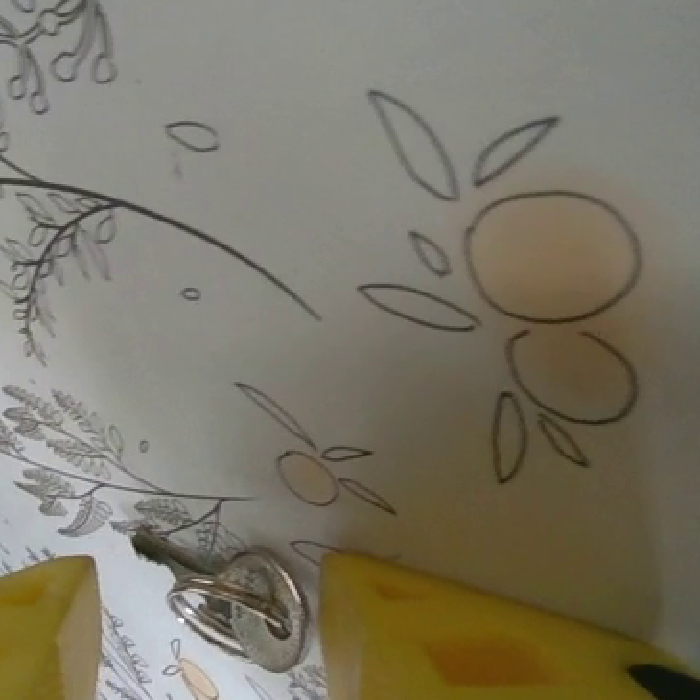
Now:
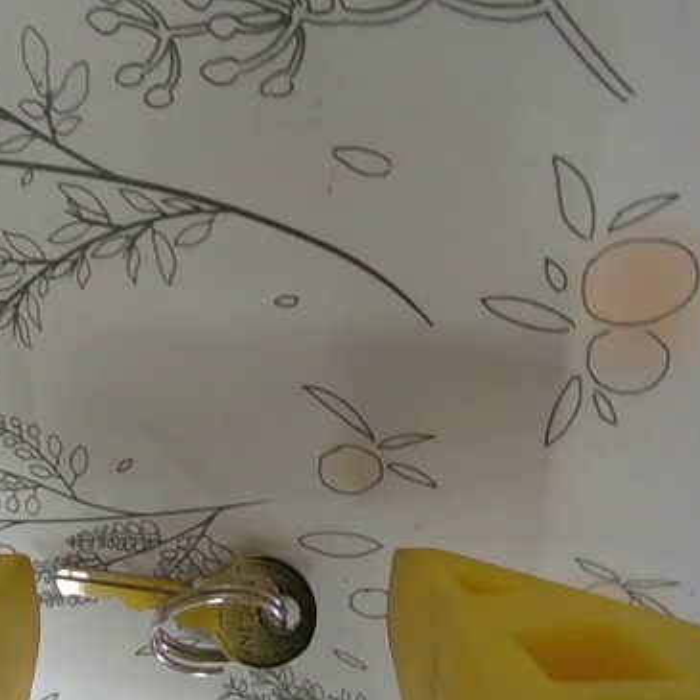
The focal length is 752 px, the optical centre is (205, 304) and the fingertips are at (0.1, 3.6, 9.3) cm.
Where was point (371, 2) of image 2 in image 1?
out of view
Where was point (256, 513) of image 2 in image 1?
[248, 508]
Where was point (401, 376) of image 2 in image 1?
[315, 380]
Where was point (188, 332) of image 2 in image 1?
[137, 325]
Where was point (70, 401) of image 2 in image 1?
[92, 384]
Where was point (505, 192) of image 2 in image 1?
[334, 150]
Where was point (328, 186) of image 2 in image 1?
[177, 169]
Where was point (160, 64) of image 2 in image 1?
[28, 72]
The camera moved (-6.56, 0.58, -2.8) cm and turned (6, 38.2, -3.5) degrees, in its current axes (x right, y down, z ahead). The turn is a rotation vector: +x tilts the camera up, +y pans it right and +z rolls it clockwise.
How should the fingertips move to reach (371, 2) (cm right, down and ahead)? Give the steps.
Match in image 1: out of view, so can't triangulate
Estimated depth ≈ 8.2 cm
Right of the camera = (x - centre x) × depth / focal length = (371 - 205) × 8.2 / 752 = 1.8 cm
Down from the camera = (y - centre y) × depth / focal length = (2 - 304) × 8.2 / 752 = -3.3 cm
Offset = (right, down, depth) - fingertips = (1.8, -3.3, 8.2) - (0.1, 3.6, 9.3) = (1.7, -6.9, -1.1) cm
Between the fingers? no
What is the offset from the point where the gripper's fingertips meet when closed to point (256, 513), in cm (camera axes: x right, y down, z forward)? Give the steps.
Match in image 1: (248, 508)
Lens distortion: small
With the camera's turn undone = (248, 508) rotated by (-6, -38.2, 3.5) degrees = (-352, 641)
Disparity in x = -352 - 256 = -608 px
Pixels from centre = -352 - 205 = -557 px
Depth = (focal length × move right - pixels from centre × move ahead) / disparity = (752 × (-6.56) - (-557) × (-2.8)) / (-608) = (-4933.12 - 1559.6) / (-608) = -6492.72 / (-608) = 10.7 cm
Right of the camera = (x - centre x) × depth / focal length = (256 - 205) × 10.7 / 752 = 0.7 cm
Down from the camera = (y - centre y) × depth / focal length = (513 - 304) × 10.7 / 752 = 3.0 cm
Offset = (right, down, depth) - fingertips = (0.7, 3.0, 10.7) - (0.1, 3.6, 9.3) = (0.6, -0.6, 1.4) cm
Between the fingers? maybe
